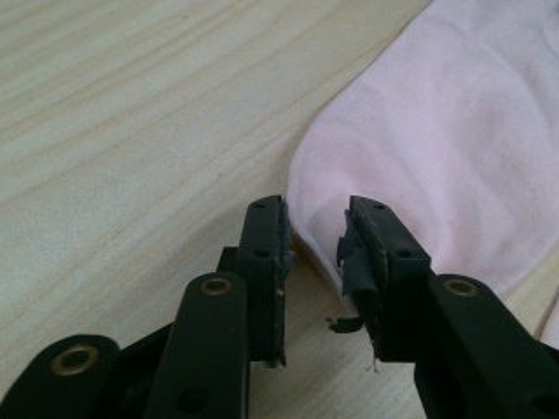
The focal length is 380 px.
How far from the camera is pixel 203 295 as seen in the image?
0.215ft

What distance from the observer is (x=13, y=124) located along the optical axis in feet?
0.373

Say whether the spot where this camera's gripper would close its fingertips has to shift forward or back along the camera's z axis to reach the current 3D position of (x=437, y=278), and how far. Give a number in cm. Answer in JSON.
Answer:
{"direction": "back", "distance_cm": 4.3}

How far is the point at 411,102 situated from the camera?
4.82 inches

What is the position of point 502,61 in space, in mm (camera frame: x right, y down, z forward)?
(78, -52, 132)

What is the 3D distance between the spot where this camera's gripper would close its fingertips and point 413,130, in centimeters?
4.5

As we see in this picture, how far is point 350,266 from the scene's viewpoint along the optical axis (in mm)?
81

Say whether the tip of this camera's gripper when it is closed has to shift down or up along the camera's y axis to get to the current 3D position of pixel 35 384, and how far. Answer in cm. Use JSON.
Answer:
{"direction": "down", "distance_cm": 1.7}

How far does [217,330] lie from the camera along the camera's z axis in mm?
58

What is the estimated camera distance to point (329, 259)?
0.316 ft

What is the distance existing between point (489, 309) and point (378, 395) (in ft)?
0.184

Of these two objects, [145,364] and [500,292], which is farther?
[500,292]

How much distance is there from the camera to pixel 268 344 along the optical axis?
7.0 cm

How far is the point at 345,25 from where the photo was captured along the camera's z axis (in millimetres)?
142

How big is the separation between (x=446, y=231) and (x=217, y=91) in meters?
0.084

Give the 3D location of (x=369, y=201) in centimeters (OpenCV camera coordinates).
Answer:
(2.2, -0.2, 9.1)

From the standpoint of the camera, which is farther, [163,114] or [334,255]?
[163,114]

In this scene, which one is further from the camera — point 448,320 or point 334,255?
point 334,255

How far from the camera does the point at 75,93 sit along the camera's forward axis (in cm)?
11.9

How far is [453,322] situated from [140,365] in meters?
0.051

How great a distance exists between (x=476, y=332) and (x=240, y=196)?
7.6 cm

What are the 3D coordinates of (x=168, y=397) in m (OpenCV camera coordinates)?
(-0.014, 0.024, 0.048)

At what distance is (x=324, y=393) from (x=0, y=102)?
0.128m

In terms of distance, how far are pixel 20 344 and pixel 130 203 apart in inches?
1.80

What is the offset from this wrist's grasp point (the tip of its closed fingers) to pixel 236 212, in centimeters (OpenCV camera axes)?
(-2.4, -0.7, 0.2)

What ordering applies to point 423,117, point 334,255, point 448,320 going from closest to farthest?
point 448,320 → point 334,255 → point 423,117

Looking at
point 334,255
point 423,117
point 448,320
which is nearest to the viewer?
point 448,320
